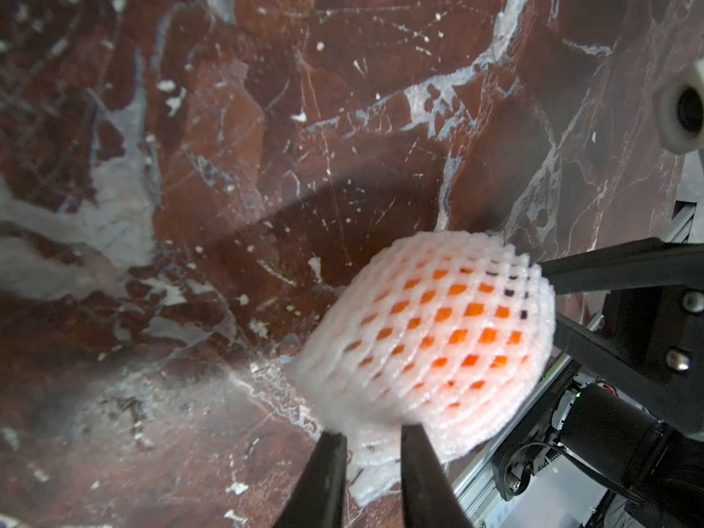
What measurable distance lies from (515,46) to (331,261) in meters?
0.128

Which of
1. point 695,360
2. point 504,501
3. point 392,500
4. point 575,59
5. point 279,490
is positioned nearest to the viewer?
point 695,360

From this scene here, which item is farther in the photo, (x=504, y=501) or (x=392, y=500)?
(x=504, y=501)

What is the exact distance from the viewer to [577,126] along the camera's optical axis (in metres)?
0.177

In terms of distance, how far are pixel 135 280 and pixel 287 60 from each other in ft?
0.245

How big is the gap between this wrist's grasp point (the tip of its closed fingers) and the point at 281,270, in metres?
0.059

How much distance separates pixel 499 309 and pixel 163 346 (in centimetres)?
10.4

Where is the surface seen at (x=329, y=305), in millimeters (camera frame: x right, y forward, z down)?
(-9, 123, 16)

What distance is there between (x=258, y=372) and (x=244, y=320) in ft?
0.072

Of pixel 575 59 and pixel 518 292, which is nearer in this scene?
pixel 518 292

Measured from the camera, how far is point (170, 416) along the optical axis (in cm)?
10.4

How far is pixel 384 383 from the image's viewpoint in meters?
0.080

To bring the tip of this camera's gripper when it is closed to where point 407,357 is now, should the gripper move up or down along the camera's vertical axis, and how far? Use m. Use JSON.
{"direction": "up", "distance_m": 0.026}

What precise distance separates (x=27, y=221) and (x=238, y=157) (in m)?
0.050

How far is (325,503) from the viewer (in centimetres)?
6.4

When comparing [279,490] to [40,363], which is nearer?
[40,363]

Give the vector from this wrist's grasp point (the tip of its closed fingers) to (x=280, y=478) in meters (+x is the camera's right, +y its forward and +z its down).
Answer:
(-0.038, 0.040, 0.040)

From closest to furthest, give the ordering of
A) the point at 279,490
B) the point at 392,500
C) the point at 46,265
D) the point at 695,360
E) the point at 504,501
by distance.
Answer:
the point at 46,265
the point at 695,360
the point at 279,490
the point at 392,500
the point at 504,501

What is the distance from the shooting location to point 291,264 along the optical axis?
0.109 meters

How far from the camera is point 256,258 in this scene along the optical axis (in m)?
0.103

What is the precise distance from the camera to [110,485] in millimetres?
101

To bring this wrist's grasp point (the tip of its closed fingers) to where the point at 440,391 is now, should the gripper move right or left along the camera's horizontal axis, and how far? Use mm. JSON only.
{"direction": "right", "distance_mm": 17}

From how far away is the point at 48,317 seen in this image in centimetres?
8.1

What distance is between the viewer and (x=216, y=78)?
0.084 metres

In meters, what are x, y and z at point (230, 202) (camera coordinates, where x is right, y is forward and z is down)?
(-0.037, 0.094, -0.018)

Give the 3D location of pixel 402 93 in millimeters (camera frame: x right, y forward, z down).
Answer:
(20, 112, -61)
